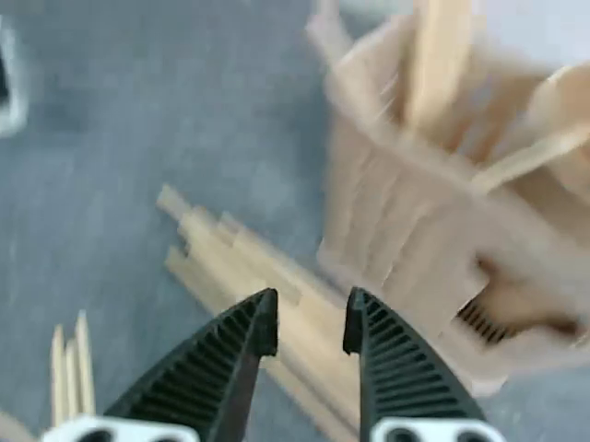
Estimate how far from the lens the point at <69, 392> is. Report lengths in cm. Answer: 24
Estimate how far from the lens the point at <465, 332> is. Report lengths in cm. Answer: 21
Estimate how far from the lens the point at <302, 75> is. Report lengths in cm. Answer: 39
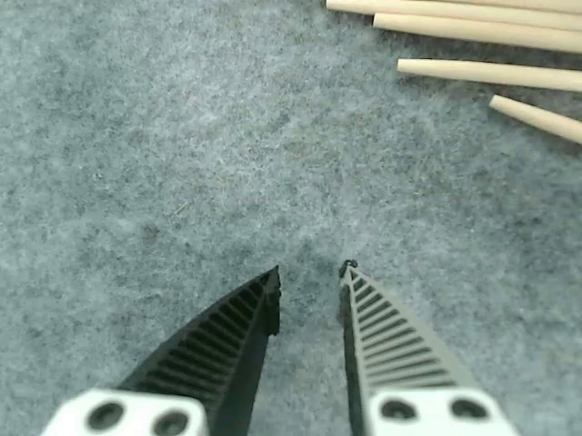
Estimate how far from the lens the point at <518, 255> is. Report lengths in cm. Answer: 12
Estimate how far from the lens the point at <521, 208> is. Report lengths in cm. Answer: 12
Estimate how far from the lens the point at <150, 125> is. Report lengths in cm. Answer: 14
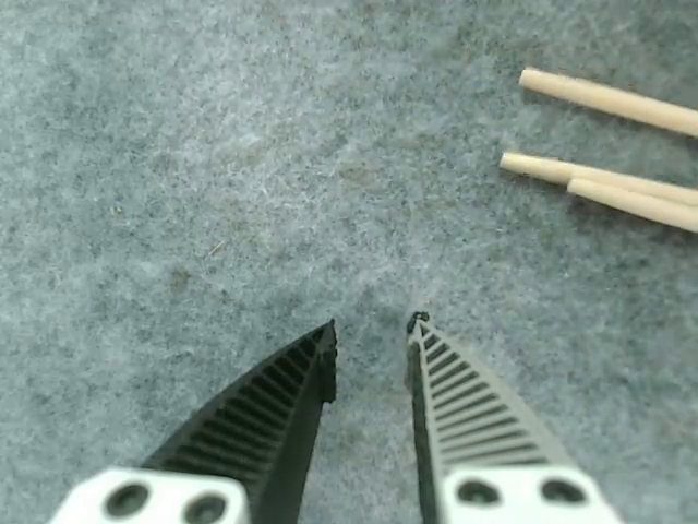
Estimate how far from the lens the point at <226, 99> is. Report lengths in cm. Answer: 14
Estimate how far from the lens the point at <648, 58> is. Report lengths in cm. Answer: 13
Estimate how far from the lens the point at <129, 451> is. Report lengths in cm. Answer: 13
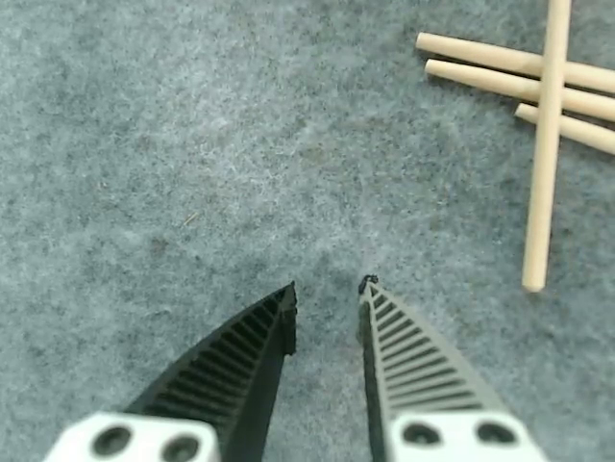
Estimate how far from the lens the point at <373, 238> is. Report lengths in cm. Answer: 13
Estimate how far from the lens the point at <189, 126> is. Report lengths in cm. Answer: 14
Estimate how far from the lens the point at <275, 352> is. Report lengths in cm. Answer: 11
